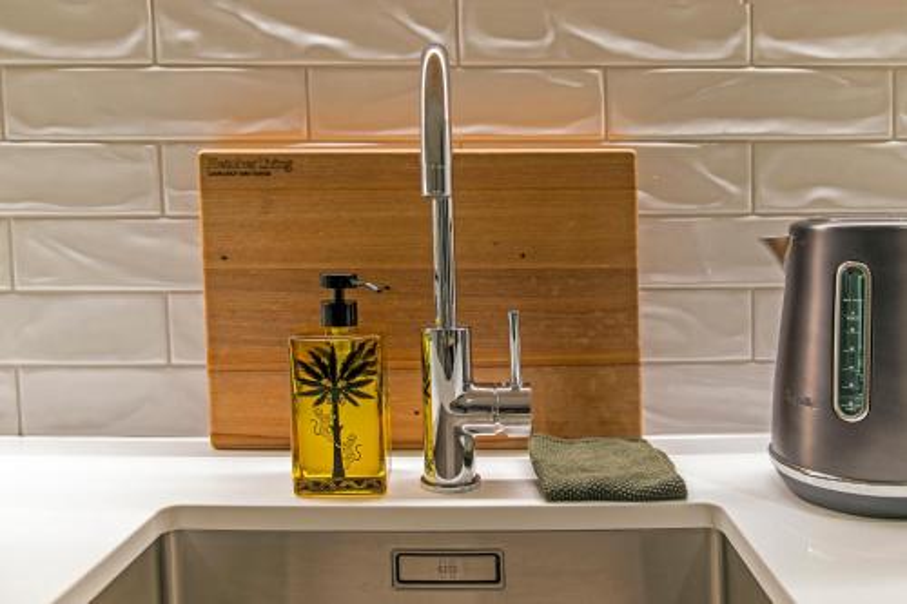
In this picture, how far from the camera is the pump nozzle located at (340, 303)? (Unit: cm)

115.1 centimetres

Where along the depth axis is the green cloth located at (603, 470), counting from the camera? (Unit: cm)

115.0 centimetres

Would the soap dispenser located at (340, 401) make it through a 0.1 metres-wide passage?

Yes

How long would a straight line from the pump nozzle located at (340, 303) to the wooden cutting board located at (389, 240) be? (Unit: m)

0.135 metres

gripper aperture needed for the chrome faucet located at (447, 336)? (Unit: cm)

7.7 centimetres

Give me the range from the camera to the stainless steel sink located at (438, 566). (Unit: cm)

113.3 centimetres

